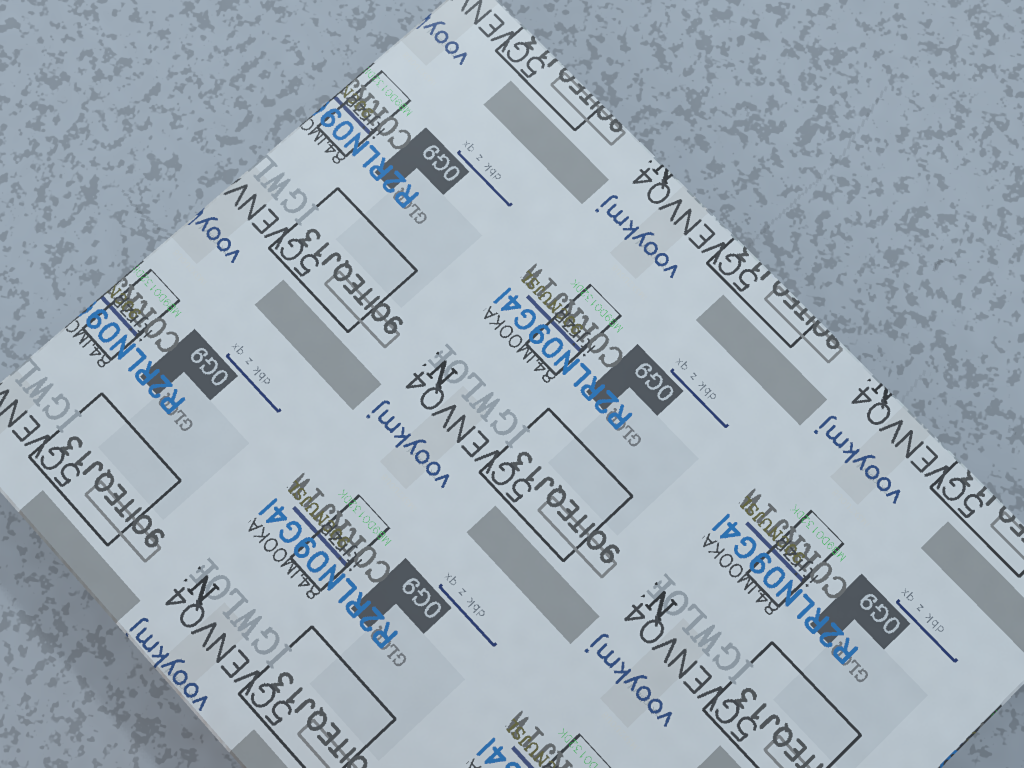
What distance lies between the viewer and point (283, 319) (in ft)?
1.277

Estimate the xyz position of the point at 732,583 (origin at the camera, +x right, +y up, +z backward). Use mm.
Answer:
(51, -46, -377)

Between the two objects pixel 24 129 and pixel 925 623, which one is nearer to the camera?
pixel 925 623

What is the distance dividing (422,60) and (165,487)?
0.122m

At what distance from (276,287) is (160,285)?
0.092 feet

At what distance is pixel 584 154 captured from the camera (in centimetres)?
39.8

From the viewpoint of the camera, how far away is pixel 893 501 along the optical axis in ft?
1.250

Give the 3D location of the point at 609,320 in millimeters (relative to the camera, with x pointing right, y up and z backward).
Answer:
(23, 15, -390)

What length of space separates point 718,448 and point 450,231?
83 mm

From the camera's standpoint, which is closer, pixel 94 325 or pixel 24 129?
pixel 94 325

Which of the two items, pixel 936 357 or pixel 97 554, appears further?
pixel 936 357

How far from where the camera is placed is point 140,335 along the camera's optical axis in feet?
1.273

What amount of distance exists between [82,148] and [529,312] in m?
0.132

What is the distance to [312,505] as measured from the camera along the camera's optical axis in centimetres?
38.0

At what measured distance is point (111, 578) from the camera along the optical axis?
0.376 meters

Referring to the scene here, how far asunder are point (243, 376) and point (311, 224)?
0.041m

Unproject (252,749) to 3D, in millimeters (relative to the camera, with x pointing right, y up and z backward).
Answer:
(-59, -83, -368)

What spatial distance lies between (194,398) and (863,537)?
0.161 metres

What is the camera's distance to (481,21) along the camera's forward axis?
0.406m

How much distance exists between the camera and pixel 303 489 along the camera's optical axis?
381 mm

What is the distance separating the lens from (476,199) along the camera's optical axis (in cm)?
39.6
